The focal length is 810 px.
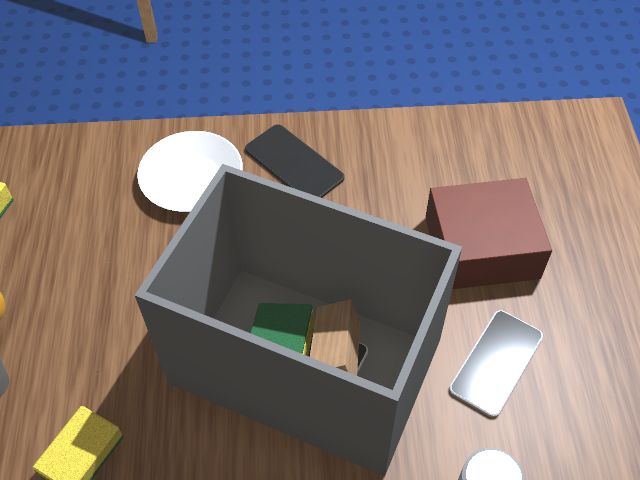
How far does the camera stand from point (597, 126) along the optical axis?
1.29 metres

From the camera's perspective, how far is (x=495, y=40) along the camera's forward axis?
93.62 inches

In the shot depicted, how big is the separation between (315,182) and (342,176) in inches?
1.67

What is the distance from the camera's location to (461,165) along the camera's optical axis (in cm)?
124.8

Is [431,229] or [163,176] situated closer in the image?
[431,229]

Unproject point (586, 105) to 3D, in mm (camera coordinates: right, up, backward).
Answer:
(435, 219, -1319)

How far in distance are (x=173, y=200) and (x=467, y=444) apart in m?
0.55

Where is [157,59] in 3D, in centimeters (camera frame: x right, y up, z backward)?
(-47.1, 52.3, -234.4)

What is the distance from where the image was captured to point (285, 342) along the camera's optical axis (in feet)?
3.30

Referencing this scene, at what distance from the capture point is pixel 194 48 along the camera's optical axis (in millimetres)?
2369

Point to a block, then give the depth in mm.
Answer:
(337,336), 980 mm

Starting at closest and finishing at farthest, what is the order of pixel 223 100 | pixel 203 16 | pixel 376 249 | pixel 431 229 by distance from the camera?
1. pixel 376 249
2. pixel 431 229
3. pixel 223 100
4. pixel 203 16

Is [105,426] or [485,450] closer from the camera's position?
[485,450]

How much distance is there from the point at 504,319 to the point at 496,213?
0.14 meters

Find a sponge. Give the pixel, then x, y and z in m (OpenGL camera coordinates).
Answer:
[79, 448], at (-0.286, -0.248, -0.962)

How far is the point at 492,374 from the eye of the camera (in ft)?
3.40

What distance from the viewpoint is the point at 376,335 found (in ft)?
3.53

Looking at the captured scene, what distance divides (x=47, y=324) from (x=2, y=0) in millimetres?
1758

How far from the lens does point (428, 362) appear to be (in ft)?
3.31
